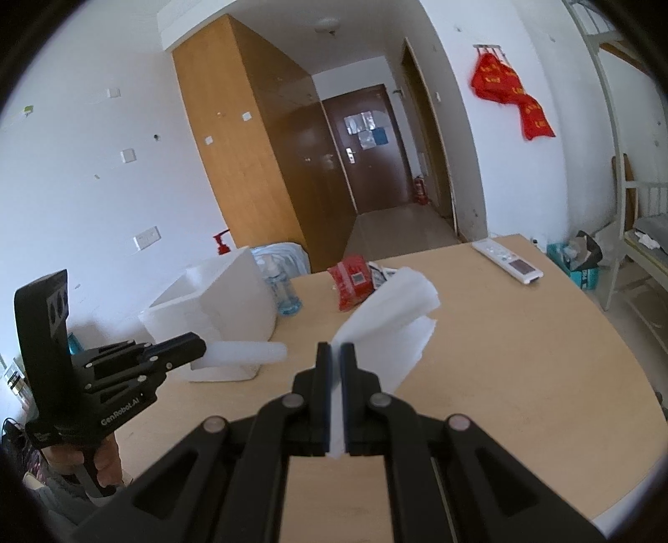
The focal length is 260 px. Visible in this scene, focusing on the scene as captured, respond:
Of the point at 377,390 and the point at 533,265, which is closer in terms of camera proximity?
the point at 377,390

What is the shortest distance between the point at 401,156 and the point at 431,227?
155.6cm

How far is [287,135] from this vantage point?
1.792 meters

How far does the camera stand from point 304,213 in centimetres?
190.4

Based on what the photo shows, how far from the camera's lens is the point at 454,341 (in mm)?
311

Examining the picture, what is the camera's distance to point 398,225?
121.95 inches

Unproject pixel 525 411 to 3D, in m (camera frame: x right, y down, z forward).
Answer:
(0.195, 0.130, 0.184)

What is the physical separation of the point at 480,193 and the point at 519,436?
1.611 metres

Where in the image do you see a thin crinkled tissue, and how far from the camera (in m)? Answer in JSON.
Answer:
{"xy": [388, 330], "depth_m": 0.133}

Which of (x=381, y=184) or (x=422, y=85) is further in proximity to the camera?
(x=381, y=184)

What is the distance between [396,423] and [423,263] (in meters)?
0.496

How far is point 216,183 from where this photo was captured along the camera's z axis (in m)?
1.682

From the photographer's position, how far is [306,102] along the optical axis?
98.45 inches

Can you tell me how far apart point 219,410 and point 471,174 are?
1810 millimetres

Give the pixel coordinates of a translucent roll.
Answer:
(242, 353)

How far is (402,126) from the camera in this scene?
3.250 m

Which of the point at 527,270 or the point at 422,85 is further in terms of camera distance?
the point at 422,85

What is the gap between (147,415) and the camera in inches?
13.07

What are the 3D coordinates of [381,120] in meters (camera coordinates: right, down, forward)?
(0.703, -2.480, 3.266)
